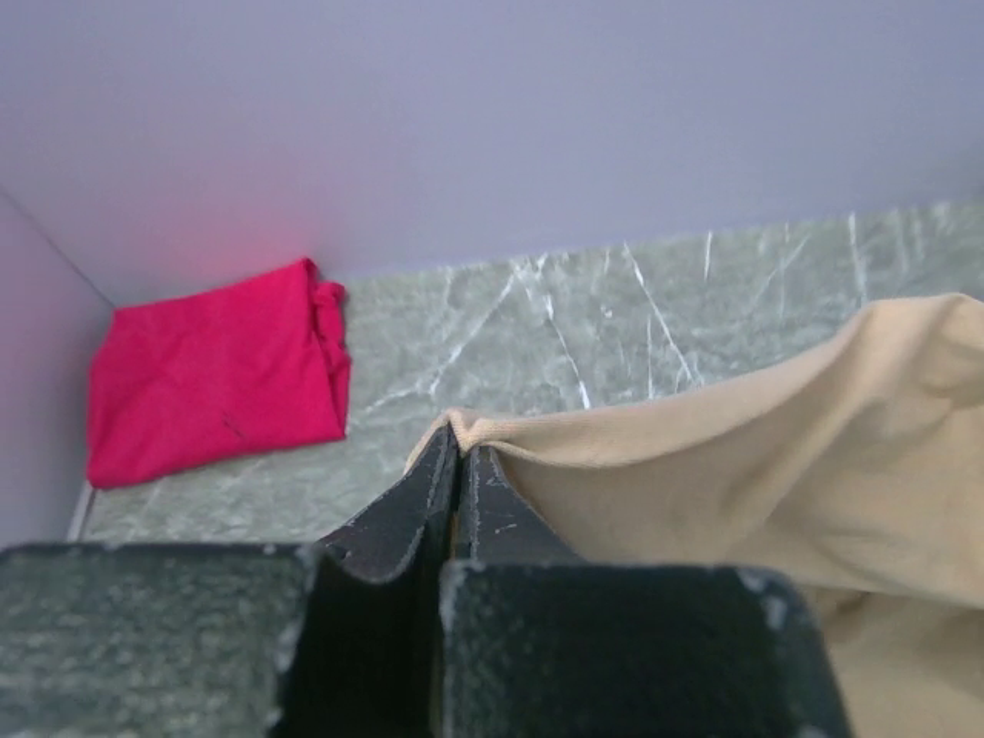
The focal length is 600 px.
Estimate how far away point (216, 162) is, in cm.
54.2
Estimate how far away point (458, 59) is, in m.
0.478
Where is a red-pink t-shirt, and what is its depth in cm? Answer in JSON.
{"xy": [216, 377], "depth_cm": 58.0}
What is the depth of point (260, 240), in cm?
62.3
